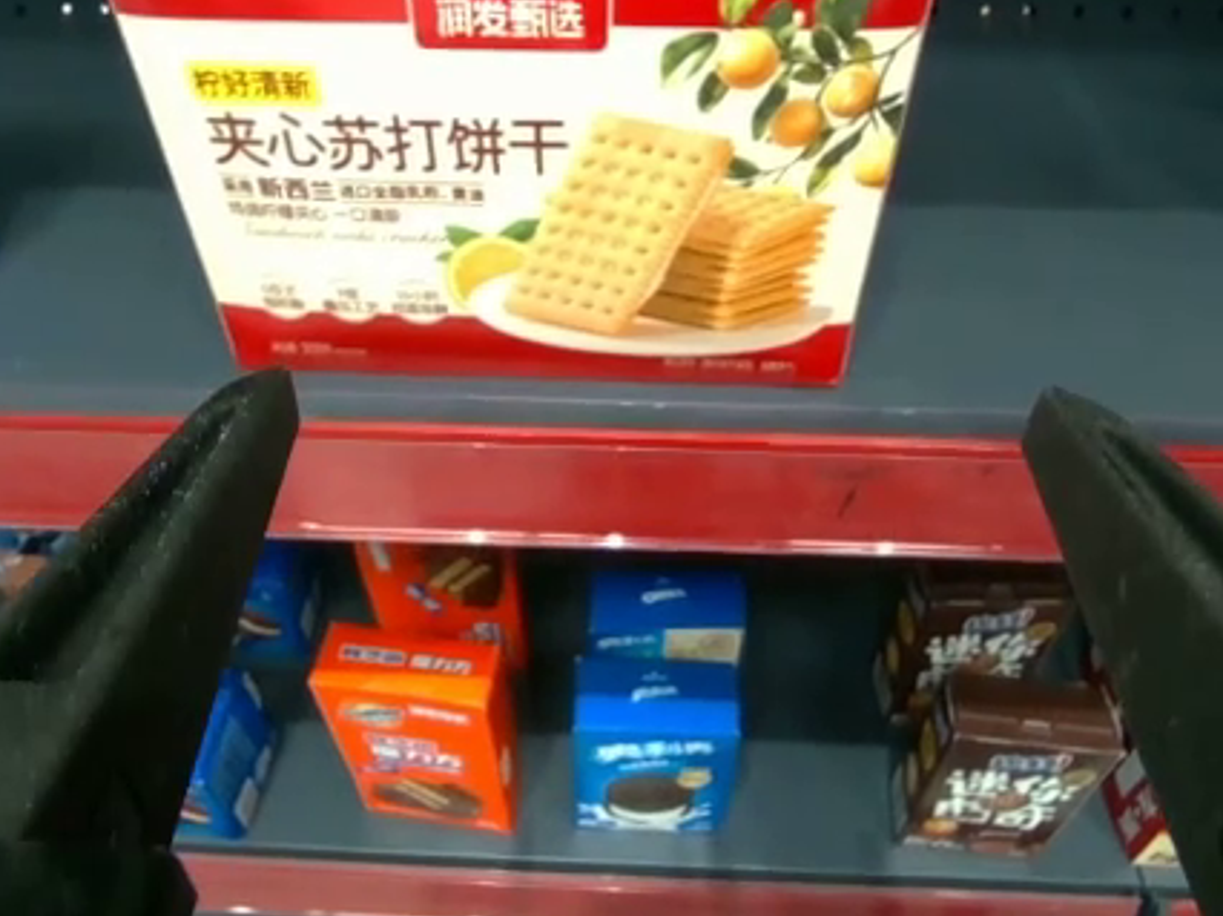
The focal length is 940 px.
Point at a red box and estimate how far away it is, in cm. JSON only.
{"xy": [526, 133], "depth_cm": 27.7}
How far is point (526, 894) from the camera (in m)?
0.64
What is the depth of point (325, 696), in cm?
56.1
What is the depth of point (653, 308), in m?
0.32
